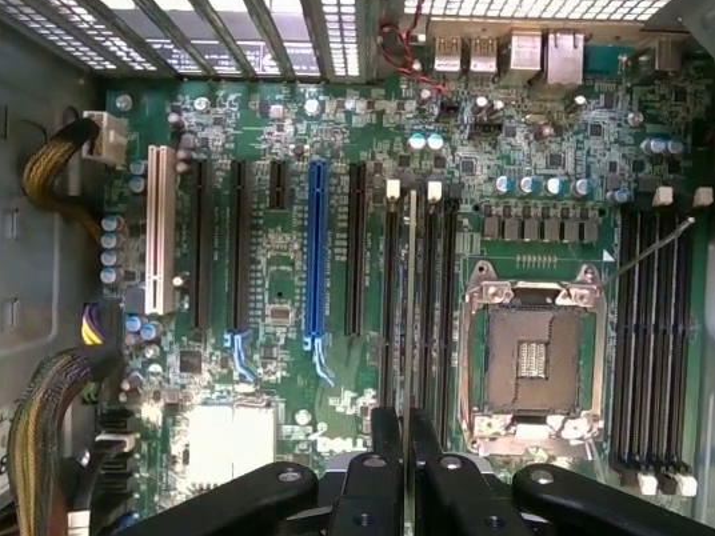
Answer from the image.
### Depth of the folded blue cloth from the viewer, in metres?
Not in frame.

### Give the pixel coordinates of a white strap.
No white strap in view.

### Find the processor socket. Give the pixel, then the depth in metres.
<531, 355>, 0.278 m

